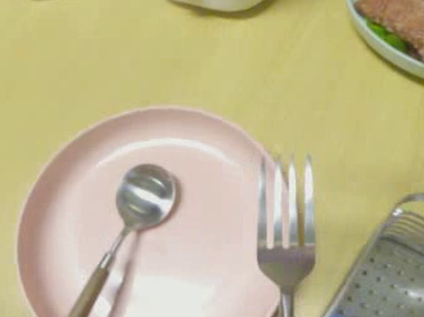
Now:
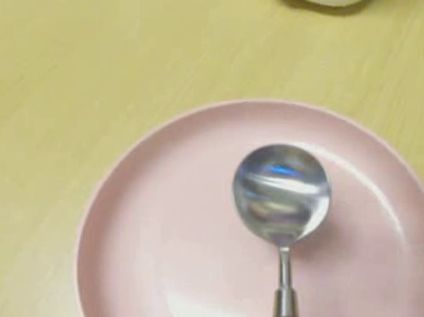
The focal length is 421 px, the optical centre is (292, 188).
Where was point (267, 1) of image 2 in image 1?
[181, 12]
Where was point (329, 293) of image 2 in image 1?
[215, 276]
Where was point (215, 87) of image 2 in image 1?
[130, 98]
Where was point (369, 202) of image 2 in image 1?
[243, 188]
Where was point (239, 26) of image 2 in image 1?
[154, 40]
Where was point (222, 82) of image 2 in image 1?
[136, 93]
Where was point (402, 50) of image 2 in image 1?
[297, 44]
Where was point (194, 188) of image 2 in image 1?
[106, 185]
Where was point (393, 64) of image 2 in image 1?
[286, 60]
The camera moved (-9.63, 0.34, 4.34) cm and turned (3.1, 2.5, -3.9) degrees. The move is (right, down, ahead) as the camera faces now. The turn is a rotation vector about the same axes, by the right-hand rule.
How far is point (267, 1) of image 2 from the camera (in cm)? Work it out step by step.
Match in image 1: (181, 12)
Lens distortion: too large to triangulate
Depth: about 35.7 cm
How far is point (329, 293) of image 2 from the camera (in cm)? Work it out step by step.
Match in image 1: (215, 276)
Lens distortion: too large to triangulate
Depth: about 23.3 cm
